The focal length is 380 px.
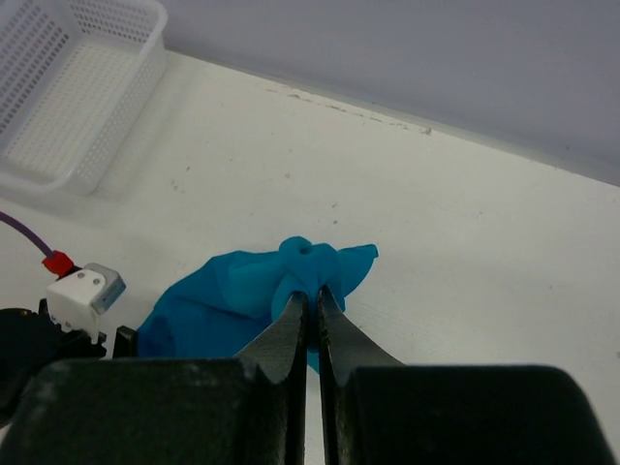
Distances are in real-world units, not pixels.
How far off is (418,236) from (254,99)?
361mm

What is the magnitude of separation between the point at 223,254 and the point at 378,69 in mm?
366

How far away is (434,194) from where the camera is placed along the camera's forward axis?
1.931 feet

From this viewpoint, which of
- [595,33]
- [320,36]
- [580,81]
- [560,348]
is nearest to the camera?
[595,33]

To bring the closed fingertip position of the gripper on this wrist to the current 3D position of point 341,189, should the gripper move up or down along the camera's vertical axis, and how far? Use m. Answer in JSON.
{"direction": "up", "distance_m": 0.095}

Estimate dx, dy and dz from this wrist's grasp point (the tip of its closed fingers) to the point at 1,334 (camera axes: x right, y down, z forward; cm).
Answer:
(-24.1, 5.6, 13.9)

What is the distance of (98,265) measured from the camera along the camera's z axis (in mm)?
387

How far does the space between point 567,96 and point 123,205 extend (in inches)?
26.14

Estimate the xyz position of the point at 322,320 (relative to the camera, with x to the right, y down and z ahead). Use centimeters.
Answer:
(0.1, 2.3, 10.9)

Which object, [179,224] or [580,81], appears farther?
[179,224]

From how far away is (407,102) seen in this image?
622mm

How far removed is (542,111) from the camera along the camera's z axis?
21.31 inches

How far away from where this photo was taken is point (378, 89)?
2.034 feet

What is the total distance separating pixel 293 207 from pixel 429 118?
27.2cm

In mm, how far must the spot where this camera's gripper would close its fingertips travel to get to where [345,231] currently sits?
430

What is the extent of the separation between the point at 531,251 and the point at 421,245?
16.0 cm

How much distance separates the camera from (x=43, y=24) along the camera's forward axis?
2.115 ft

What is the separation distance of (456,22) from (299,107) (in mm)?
275

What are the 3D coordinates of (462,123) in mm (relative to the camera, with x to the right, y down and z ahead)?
(236, -187, 617)

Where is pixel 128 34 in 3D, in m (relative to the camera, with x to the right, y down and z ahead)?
(-0.333, -0.359, 0.661)

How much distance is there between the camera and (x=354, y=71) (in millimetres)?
601

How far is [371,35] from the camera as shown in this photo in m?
0.525

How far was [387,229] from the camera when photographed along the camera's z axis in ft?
1.886

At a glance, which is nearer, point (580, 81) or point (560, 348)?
point (580, 81)

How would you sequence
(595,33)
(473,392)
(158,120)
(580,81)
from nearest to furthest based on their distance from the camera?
(473,392), (595,33), (580,81), (158,120)

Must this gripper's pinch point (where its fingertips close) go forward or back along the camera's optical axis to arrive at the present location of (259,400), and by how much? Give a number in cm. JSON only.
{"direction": "back", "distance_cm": 11.0}
